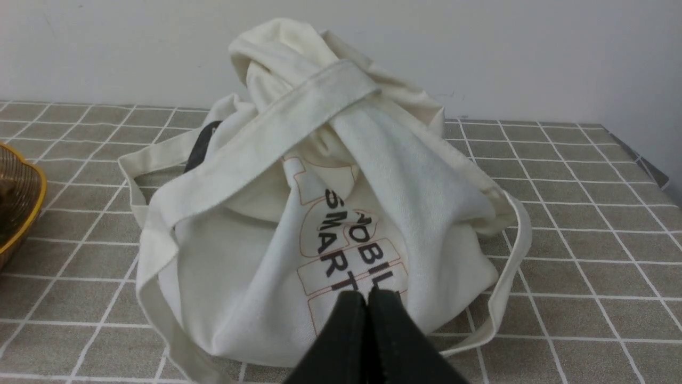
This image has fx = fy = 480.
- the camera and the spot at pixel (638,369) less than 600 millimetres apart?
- Yes.
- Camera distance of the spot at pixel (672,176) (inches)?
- About 25.7 inches.
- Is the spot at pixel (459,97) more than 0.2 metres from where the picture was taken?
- Yes.
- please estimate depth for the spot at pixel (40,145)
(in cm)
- About 48.9 centimetres.
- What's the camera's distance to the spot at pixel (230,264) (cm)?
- About 26.6 centimetres.
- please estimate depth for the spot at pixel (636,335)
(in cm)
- About 32.9 centimetres.
